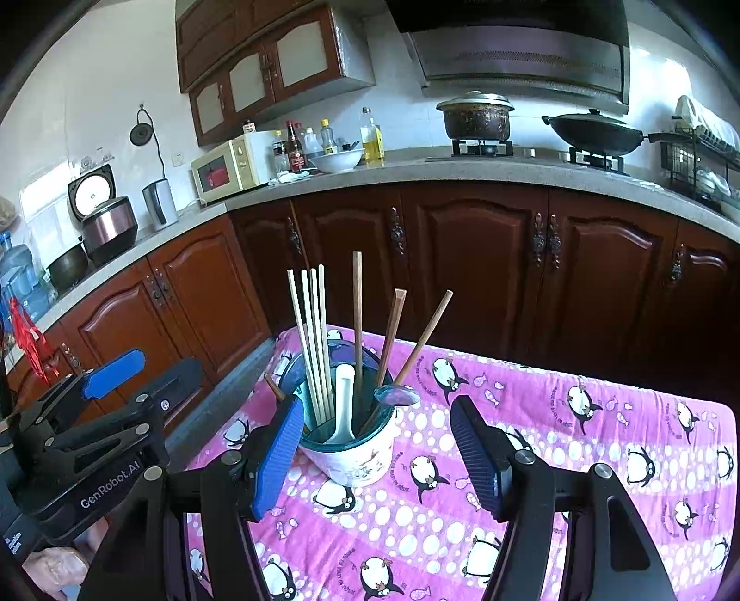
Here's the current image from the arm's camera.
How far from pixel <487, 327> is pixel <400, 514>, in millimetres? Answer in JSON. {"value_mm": 688}
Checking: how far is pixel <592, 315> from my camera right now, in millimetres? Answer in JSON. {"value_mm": 631}
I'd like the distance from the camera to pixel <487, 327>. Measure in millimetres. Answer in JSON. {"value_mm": 834}
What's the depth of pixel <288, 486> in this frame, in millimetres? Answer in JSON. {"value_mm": 309}
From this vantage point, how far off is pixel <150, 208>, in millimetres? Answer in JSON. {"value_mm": 884}
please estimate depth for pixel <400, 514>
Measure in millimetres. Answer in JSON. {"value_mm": 265}
